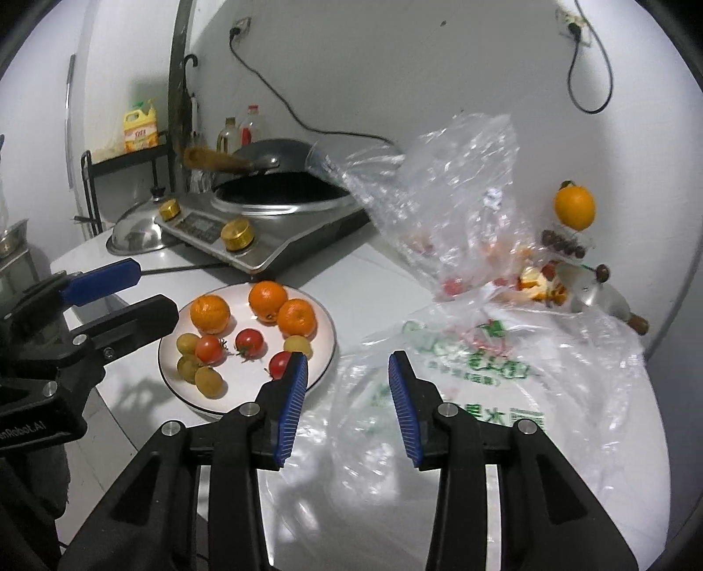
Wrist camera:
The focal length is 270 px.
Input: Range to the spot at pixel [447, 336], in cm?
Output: 27.9 cm
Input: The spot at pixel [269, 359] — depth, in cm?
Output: 25.1 cm
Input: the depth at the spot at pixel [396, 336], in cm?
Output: 28.6 cm
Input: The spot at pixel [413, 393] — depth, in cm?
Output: 8.5 cm
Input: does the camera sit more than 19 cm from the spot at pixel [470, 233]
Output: yes
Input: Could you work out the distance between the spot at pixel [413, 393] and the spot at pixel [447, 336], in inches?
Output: 8.4 in
